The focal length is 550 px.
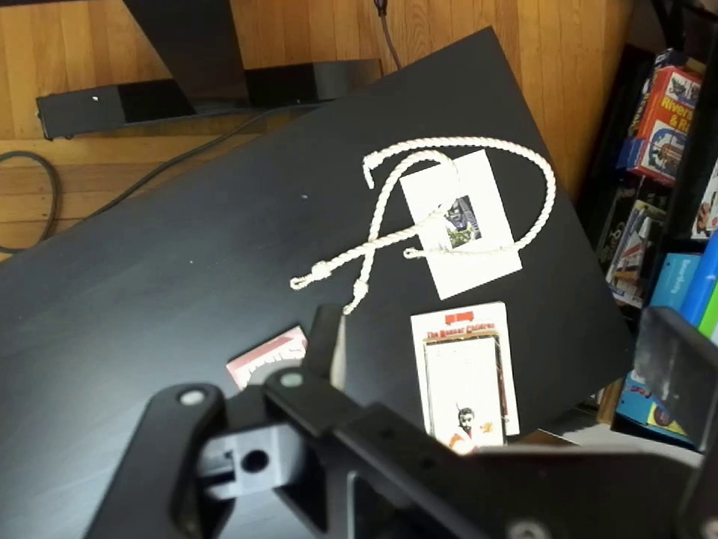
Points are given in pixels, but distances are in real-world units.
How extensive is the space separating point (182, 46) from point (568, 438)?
1.002m

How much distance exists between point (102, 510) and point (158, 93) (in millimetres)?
1026

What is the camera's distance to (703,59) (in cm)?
131.3

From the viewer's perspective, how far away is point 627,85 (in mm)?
1328

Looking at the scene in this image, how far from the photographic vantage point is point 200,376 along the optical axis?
0.731 meters

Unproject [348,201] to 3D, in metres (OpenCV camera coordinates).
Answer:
(-0.013, -0.092, 0.742)

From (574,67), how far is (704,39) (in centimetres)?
36.2

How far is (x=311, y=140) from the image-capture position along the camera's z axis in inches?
28.77

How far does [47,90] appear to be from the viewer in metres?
1.115

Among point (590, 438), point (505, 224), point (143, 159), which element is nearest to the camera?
point (505, 224)

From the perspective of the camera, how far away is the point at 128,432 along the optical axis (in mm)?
723

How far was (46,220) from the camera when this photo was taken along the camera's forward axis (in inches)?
44.93

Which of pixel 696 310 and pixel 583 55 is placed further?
pixel 583 55

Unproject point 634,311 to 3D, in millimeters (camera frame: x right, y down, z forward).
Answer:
(601, 91, 1169)

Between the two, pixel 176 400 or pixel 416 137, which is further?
pixel 416 137

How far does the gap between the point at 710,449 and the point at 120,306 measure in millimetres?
723

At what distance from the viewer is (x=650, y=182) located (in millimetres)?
1213

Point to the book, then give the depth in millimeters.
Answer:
(268,355), 737 millimeters
